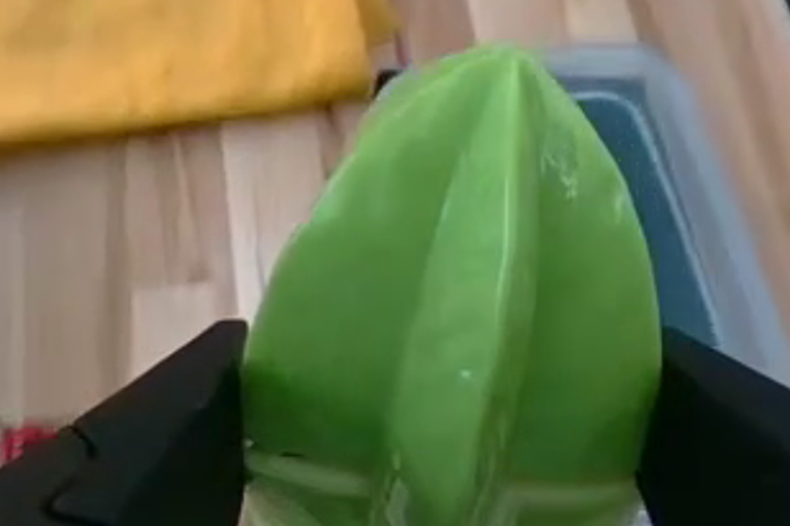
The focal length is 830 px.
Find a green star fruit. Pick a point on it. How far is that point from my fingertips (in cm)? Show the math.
Where the fingertips would meet: at (454, 366), depth ≈ 11.0 cm
Green star fruit: at (455, 339), depth ≈ 8.5 cm
Forward = object depth - fingertip depth = 8.5 - 11.0 = -2.5 cm
Right of the fingertips ≈ -0.2 cm
Down from the fingertips ≈ -0.7 cm
Distance = √(forward² + right² + down²) = √((-2.5)² + (-0.2)² + (-0.7)²) = 2.6 cm
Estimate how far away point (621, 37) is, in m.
0.437
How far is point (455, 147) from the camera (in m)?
0.088
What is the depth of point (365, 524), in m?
0.094
